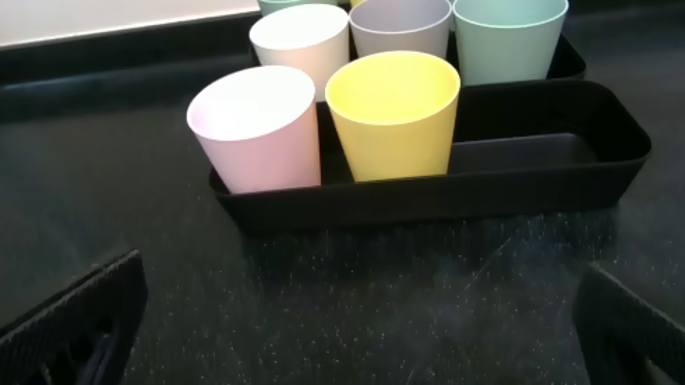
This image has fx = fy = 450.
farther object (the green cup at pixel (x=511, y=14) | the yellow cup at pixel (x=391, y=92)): green cup
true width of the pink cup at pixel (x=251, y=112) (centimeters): 7.0
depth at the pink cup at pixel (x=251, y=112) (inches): 12.3
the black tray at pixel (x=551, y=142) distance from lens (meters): 0.330
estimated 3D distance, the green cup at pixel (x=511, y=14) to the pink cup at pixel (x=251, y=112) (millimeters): 226
